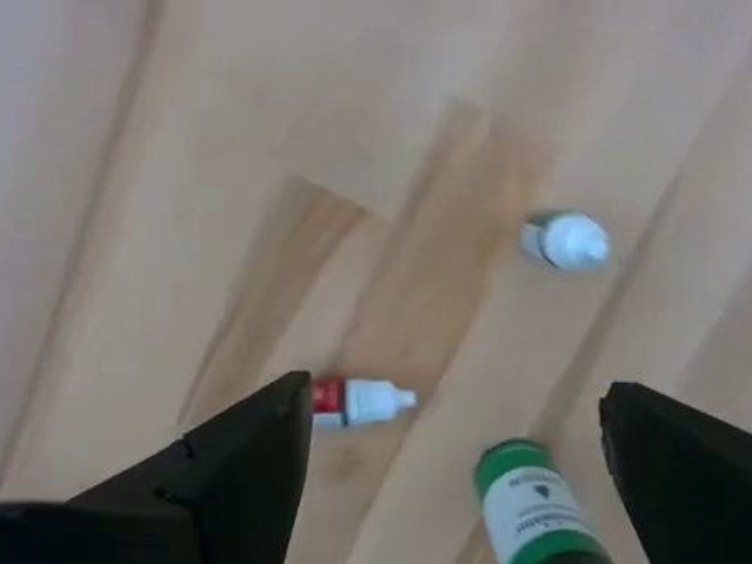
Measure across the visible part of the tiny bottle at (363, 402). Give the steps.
Real size ≈ 1.6 cm
Edges: (363, 380), (363, 423)
Size in the image = 423 - 380 = 43 px
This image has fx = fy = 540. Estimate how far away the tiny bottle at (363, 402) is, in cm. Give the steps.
Depth = focal length × real size / size in the image = 540 × 1.6 / 43 = 20.1 cm
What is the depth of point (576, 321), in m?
0.211
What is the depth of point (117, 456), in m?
0.210
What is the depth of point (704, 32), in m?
0.186
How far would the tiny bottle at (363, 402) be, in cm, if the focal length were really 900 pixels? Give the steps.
Depth = focal length × real size / size in the image = 900 × 1.6 / 43 = 33.5 cm
